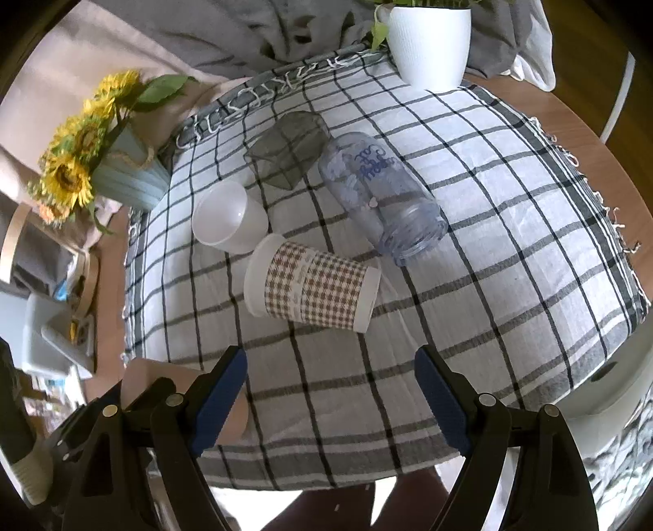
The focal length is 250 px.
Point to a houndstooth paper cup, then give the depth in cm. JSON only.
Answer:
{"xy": [314, 286], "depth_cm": 17.1}

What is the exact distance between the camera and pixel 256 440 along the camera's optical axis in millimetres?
199

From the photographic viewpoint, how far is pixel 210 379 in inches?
3.22

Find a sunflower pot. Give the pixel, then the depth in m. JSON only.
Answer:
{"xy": [127, 176], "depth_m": 0.287}

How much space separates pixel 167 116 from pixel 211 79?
0.12 meters

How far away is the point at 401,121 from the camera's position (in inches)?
10.79

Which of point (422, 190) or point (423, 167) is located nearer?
point (422, 190)

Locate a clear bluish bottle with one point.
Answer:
(380, 196)

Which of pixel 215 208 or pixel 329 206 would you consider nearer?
pixel 215 208

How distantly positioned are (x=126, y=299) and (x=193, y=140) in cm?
33.7

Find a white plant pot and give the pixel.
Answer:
[429, 41]

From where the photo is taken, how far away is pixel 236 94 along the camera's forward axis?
0.36m

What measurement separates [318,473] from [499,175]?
0.35 meters

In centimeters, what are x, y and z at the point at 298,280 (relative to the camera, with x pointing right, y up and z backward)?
(-2.2, 0.0, -17.3)

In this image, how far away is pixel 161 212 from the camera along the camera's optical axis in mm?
362

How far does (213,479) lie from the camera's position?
194mm

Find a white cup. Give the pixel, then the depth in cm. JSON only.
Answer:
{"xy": [229, 217], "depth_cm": 21.5}

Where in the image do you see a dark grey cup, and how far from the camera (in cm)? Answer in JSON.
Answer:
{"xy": [286, 149], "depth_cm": 23.9}

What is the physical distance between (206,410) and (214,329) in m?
0.20

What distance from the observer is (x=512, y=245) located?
0.19m

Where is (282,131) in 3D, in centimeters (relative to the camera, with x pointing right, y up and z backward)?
(-5.5, 17.0, -24.8)

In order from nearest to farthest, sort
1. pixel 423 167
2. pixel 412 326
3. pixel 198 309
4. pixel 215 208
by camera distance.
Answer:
pixel 412 326, pixel 215 208, pixel 423 167, pixel 198 309

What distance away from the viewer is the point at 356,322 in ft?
0.56
